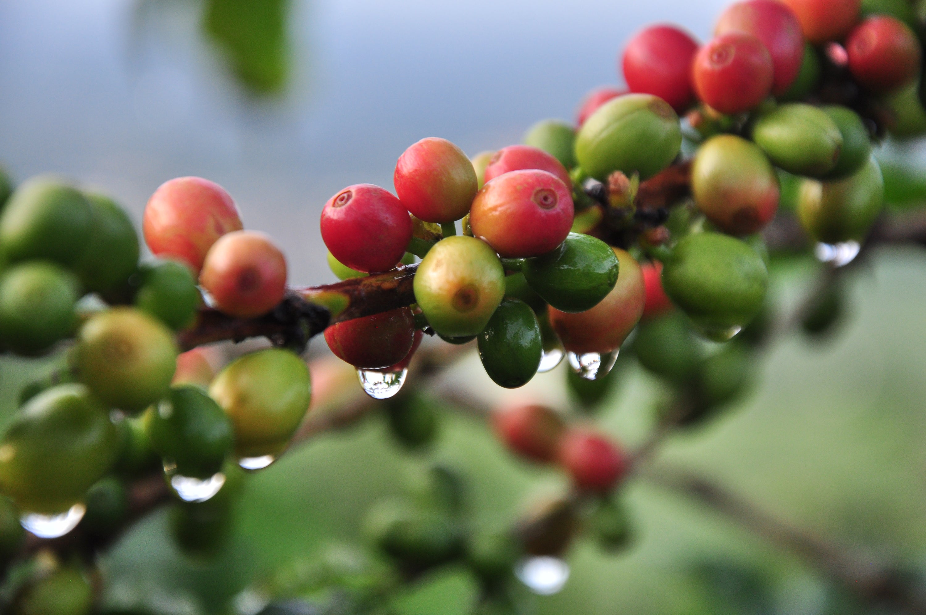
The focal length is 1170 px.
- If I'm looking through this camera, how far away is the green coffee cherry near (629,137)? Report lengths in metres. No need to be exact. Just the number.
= 0.17
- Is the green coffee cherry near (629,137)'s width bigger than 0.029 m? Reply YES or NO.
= NO
